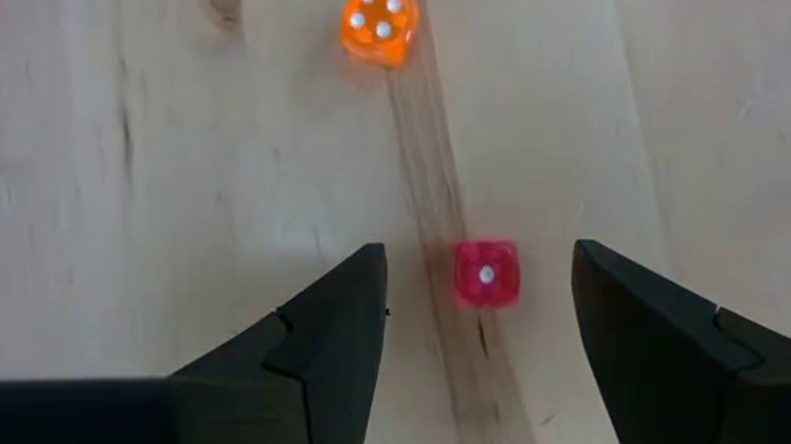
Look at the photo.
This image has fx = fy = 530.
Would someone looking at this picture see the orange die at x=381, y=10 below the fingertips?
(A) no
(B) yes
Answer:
(A)
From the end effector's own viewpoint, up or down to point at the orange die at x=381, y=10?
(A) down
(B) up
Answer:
(B)
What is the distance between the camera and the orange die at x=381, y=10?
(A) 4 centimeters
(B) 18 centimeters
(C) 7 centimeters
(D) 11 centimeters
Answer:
(D)
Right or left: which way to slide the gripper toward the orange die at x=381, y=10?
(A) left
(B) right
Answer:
(A)
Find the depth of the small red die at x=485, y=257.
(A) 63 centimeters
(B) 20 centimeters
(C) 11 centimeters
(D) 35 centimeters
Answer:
(C)
